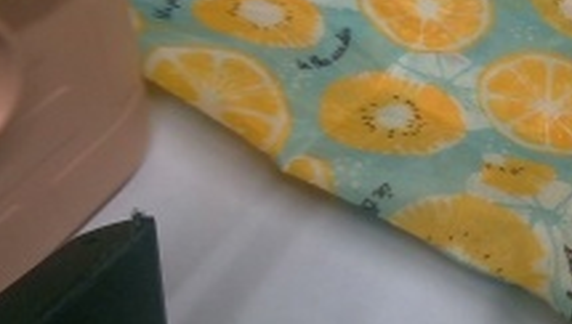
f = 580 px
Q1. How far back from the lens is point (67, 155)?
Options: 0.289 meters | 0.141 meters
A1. 0.141 meters

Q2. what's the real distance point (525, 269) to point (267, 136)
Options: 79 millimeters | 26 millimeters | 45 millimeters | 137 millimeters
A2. 79 millimeters

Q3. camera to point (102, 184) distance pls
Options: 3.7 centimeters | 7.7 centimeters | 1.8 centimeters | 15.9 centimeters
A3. 15.9 centimeters

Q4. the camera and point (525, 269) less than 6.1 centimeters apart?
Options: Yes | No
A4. No

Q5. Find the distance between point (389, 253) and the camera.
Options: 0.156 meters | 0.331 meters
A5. 0.156 meters

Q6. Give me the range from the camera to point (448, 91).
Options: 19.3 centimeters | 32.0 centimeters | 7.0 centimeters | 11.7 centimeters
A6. 19.3 centimeters

